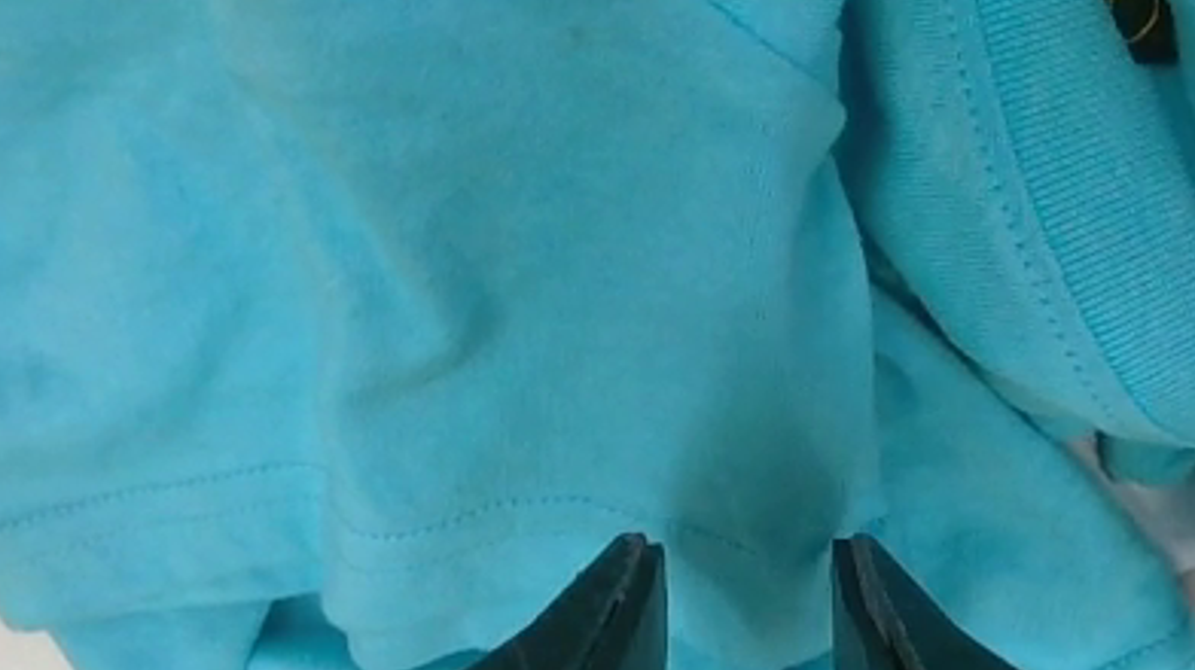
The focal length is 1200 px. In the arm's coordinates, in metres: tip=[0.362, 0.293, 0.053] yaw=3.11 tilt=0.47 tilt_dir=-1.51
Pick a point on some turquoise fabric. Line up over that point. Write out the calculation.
Turquoise fabric: at (416, 132)
Where the gripper would land: (746, 544)
Offset right in the image ≈ -0.032 m
Offset up in the image ≈ 0.054 m
Image right, in the arm's axes = (cos(yaw), sin(yaw)) = (cos(3.11), sin(3.11)) = (-1.000, 0.032)
Image up, in the arm's axes = (-sin(yaw), cos(yaw)) = (-0.032, -1.000)
Move = offset right × image right + offset up × image up = -0.032 × (-1.000, 0.032) + 0.054 × (-0.032, -1.000) = (0.030, -0.055) m
New position = tip + move = (0.362, 0.293) + (0.030, -0.055) = (0.392, 0.238) m
Distance to move = √(0.030² + (-0.055)²) = 0.063 m
Lined up already (within 0.02 m)? 0.063 ≥ 0.02, so no
